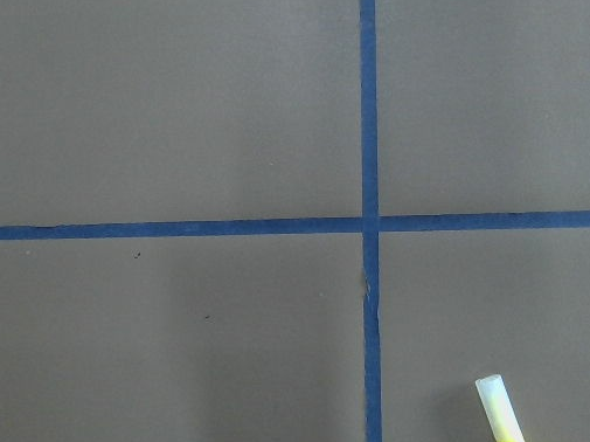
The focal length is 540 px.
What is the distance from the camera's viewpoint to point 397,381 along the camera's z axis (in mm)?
340

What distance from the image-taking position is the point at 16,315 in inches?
14.93

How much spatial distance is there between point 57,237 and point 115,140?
8.0 cm

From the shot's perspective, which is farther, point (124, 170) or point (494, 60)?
point (124, 170)

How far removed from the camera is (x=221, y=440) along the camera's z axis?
35.2 centimetres

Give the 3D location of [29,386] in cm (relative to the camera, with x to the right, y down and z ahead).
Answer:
(-18.7, 11.7, 37.4)

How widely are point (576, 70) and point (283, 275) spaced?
0.733 feet

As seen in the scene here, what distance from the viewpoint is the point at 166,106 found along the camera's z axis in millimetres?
376

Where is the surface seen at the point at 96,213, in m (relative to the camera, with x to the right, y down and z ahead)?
(-0.140, -0.005, 0.377)

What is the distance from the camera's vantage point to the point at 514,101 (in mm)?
345

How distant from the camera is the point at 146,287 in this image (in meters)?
0.368

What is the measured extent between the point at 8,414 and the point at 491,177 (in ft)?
1.204

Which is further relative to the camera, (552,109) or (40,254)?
(40,254)

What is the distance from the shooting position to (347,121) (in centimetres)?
35.9

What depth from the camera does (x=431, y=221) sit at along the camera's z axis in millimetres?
346

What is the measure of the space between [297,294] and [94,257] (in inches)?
5.73

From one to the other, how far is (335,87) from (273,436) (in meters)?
0.233

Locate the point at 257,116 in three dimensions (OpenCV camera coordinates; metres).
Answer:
(-0.025, -0.071, 0.367)

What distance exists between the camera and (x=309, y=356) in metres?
0.349

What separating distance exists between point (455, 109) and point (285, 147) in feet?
0.365
